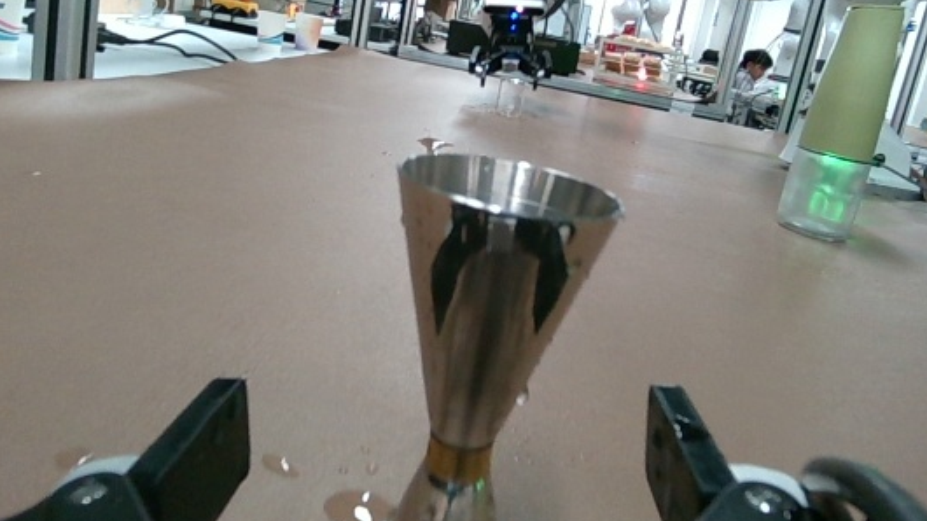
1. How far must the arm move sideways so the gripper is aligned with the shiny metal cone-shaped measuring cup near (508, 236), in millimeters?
right by 13 mm
